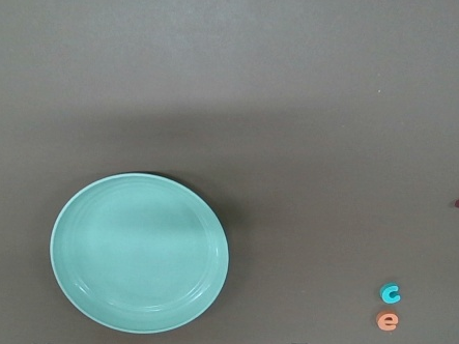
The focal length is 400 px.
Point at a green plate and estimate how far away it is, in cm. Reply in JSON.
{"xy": [140, 253], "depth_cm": 46.9}
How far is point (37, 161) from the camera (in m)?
0.437
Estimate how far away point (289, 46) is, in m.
0.400
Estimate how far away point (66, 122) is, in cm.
42.4
